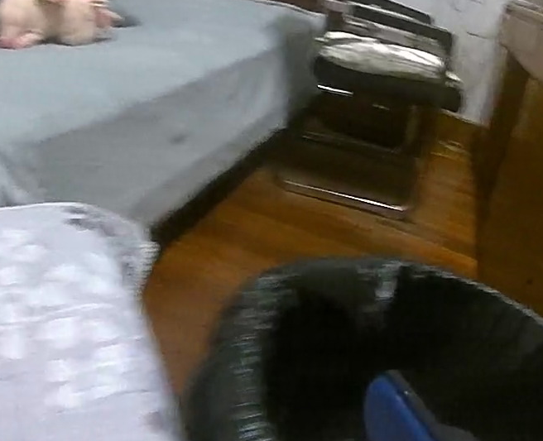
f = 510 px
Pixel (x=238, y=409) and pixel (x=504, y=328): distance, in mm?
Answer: 281 millimeters
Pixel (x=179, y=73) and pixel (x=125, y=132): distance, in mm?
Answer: 259 millimeters
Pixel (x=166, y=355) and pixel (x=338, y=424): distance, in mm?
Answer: 618 millimeters
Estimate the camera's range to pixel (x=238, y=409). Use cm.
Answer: 25.6 centimeters
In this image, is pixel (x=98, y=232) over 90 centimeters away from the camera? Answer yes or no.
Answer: no
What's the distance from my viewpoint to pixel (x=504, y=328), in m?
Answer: 0.419 meters
